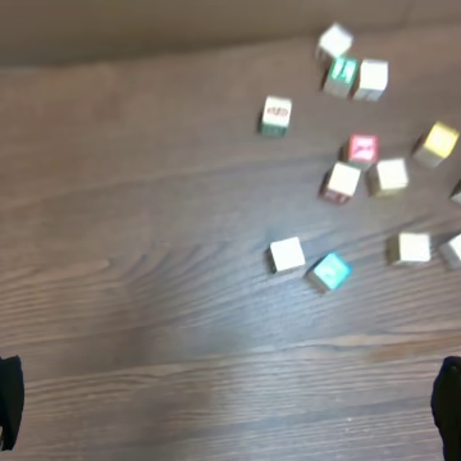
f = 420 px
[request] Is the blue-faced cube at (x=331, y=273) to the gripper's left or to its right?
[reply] Right.
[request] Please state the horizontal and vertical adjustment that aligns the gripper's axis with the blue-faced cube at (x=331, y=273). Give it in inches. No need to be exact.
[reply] 5 in right and 6 in down.
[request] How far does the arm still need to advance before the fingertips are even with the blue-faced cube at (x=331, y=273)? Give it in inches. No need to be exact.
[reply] 12 in.
